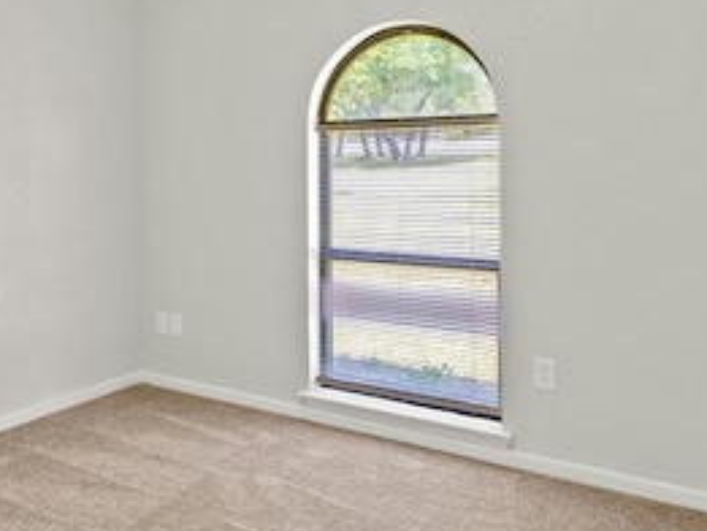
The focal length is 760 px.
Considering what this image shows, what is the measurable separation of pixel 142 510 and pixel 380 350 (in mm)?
1435

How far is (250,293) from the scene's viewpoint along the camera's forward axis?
3928 mm

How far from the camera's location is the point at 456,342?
3.61 m

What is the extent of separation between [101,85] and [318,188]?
1.31m

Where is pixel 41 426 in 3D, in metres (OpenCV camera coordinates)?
(-1.49, 0.76, 3.50)

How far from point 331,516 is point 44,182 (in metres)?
2.06

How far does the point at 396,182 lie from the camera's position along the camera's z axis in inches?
144

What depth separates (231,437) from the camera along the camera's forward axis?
352cm

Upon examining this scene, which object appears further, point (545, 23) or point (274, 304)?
point (274, 304)

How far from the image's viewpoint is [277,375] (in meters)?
3.90

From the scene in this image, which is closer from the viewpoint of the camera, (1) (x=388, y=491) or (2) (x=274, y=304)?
(1) (x=388, y=491)

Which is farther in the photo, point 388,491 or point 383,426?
point 383,426

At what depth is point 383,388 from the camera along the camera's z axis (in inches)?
149

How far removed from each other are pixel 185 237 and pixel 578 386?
6.71ft

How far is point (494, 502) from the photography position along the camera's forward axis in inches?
120

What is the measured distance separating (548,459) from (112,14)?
3024 mm

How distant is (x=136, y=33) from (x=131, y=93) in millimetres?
347

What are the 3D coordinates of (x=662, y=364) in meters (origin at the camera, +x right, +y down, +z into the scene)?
(1.11, 0.34, 3.12)

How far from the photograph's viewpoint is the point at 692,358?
3.07 m

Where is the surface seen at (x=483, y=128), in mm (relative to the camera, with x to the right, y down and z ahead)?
(546, -617, 3435)

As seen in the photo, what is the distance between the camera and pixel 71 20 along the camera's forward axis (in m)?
3.62
